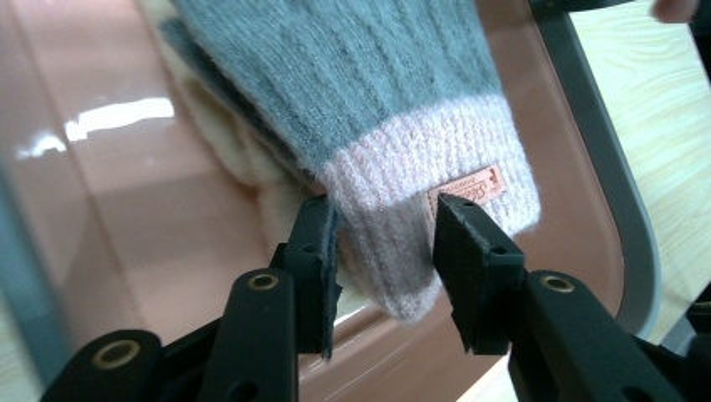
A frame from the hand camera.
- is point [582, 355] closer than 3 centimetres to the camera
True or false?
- false
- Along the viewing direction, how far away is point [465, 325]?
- 7.8 centimetres
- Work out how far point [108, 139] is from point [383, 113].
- 11.2 centimetres
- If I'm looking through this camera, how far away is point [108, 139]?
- 13.9 centimetres
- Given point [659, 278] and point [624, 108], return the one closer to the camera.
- point [659, 278]
